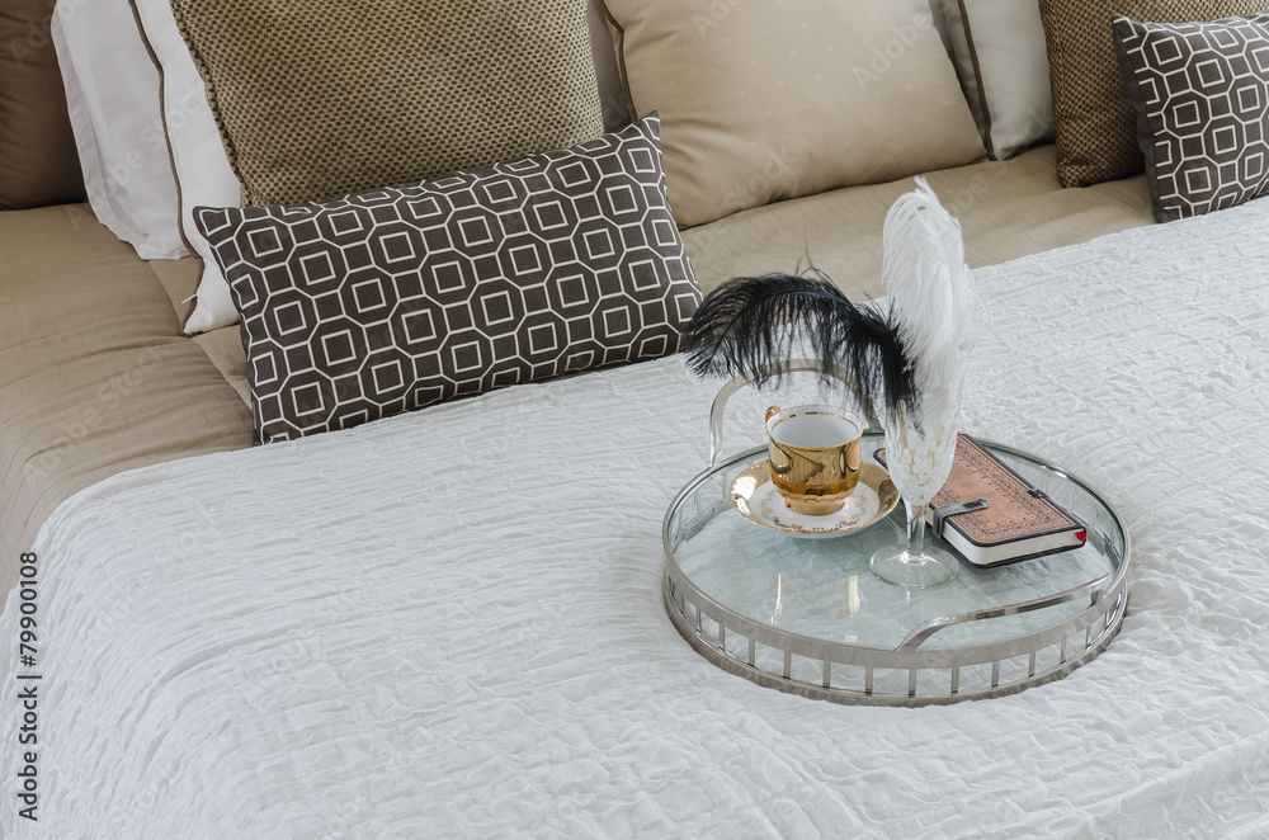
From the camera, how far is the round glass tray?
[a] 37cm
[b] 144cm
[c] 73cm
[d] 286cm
[b] 144cm
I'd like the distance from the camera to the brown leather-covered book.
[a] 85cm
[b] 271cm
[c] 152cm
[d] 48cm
[c] 152cm
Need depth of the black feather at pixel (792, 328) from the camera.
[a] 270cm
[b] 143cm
[b] 143cm
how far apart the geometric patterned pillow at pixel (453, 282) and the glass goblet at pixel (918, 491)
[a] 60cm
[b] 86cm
[a] 60cm
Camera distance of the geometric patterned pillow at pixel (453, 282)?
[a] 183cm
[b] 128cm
[a] 183cm
